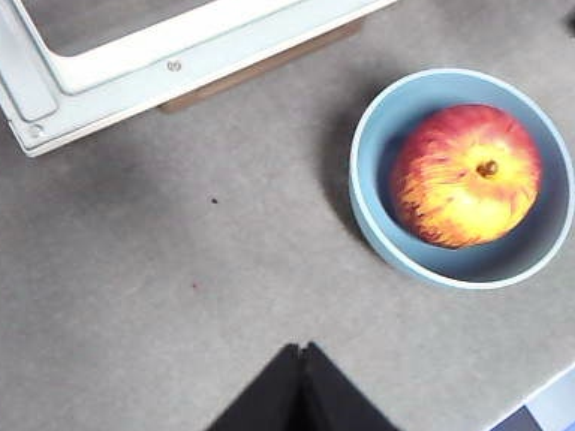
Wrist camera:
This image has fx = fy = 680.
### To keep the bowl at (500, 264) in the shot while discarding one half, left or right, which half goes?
left

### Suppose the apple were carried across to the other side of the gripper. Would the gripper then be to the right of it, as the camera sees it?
yes

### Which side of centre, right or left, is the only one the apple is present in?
right

